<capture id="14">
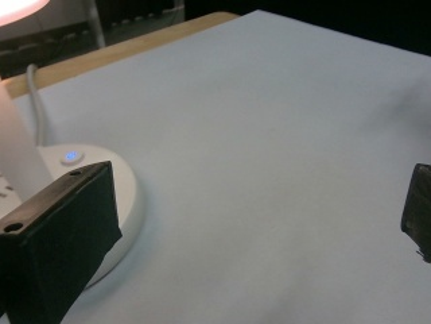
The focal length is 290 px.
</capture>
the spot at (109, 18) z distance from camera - 184cm
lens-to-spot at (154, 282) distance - 18cm
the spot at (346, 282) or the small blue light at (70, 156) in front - the spot at (346, 282)
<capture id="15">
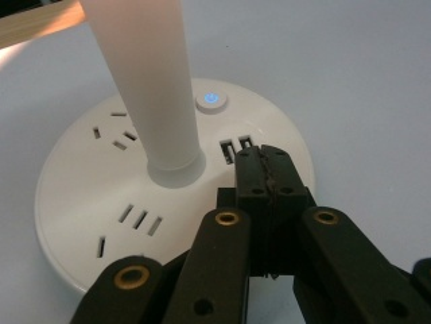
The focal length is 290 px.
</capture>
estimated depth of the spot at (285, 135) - 13cm
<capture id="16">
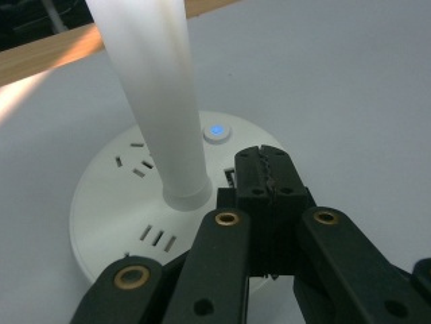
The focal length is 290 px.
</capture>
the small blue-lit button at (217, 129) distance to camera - 17cm
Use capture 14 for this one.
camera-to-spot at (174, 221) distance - 22cm
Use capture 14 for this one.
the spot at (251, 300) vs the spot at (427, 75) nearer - the spot at (251, 300)
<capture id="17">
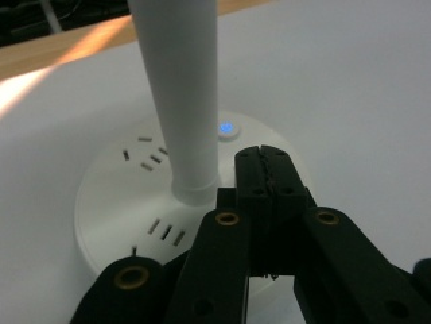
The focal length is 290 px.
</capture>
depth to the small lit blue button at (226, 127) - 17cm
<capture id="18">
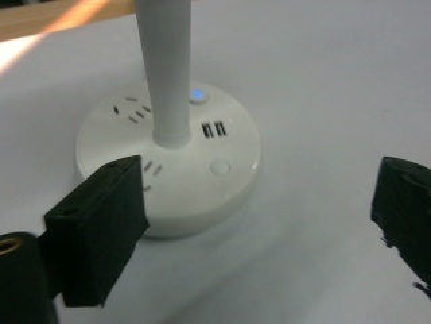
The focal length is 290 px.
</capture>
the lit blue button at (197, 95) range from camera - 21cm
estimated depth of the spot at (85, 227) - 7cm
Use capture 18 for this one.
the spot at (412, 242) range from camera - 8cm
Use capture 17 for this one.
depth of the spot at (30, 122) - 22cm
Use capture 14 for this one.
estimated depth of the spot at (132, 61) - 41cm
